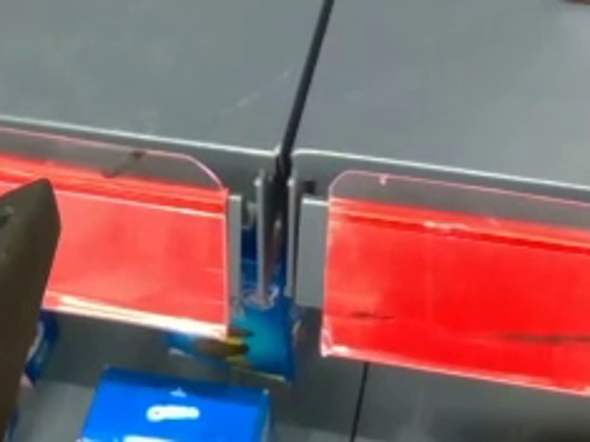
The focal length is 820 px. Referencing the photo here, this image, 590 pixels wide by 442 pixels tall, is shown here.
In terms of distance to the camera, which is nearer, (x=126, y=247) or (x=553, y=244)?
(x=553, y=244)

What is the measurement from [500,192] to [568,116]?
2.8 centimetres

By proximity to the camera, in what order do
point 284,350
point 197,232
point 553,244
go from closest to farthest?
point 553,244 < point 197,232 < point 284,350

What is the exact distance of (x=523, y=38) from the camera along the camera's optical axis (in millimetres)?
206

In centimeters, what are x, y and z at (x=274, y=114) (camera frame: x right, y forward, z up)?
(-0.5, 19.9, 2.6)

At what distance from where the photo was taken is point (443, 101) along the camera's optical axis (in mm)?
195

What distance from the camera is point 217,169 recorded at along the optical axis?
0.194 metres

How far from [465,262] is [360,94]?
0.160ft

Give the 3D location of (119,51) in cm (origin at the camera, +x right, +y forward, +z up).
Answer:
(-4.5, 21.4, 4.4)

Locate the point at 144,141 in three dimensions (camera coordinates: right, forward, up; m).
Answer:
(-0.035, 0.196, 0.019)

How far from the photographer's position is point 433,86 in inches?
7.80

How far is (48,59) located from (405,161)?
9.7 centimetres

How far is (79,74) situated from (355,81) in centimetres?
7.0

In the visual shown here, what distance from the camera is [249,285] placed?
20.7cm

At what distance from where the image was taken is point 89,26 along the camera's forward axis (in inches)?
8.66

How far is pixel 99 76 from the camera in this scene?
209mm

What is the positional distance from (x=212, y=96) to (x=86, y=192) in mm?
38

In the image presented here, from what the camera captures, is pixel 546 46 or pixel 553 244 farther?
pixel 546 46

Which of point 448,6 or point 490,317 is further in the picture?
point 448,6

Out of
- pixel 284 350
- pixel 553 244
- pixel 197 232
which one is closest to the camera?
pixel 553 244

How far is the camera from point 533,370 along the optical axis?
0.620 ft

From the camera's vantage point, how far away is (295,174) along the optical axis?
0.623 ft

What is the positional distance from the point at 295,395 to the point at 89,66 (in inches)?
16.78
